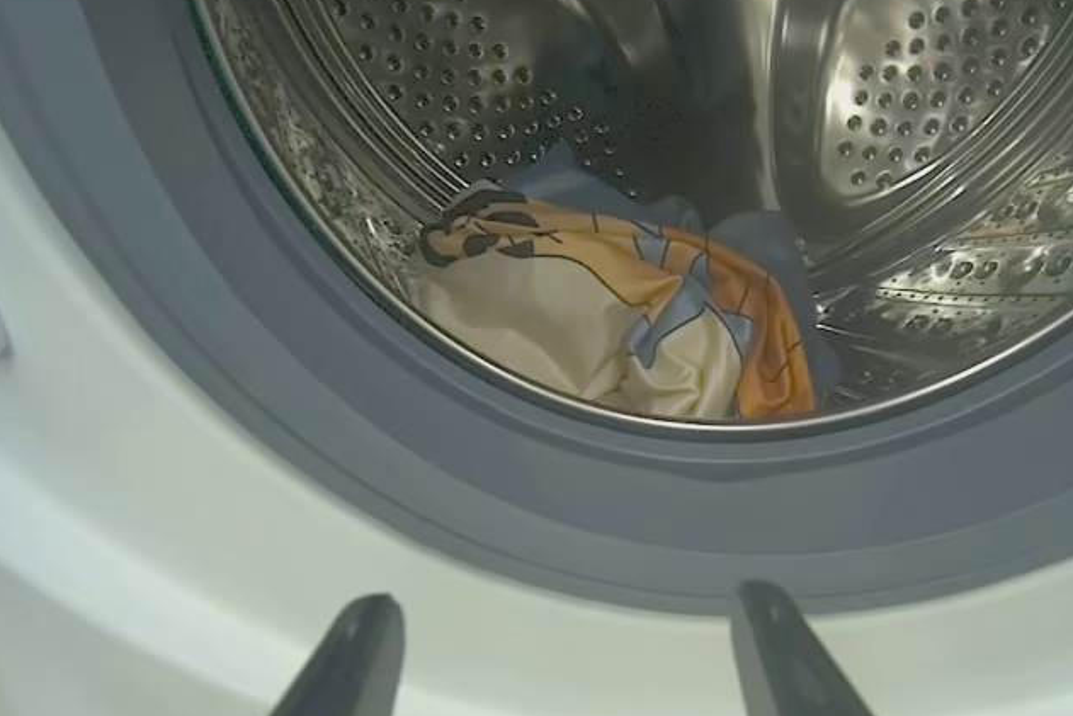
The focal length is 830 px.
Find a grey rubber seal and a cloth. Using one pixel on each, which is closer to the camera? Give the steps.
Grey rubber seal: at (140, 157), depth ~ 16.6 cm
Cloth: at (616, 305), depth ~ 38.7 cm
Depths: 16.6 < 38.7
Closer to the camera: grey rubber seal
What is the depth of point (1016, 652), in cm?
26.4
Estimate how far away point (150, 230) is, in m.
0.176
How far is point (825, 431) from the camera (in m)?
0.296
